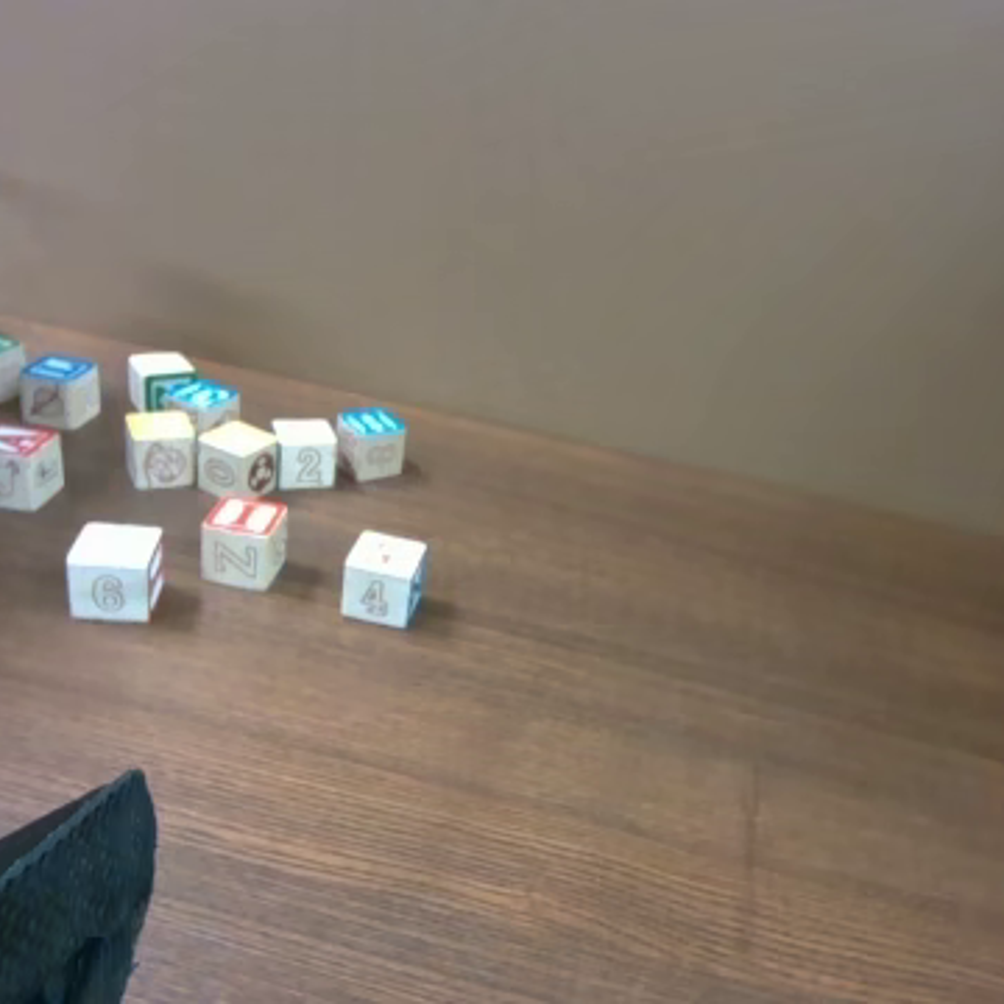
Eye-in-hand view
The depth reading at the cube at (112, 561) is 0.361 meters.
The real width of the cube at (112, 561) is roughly 0.035 meters.
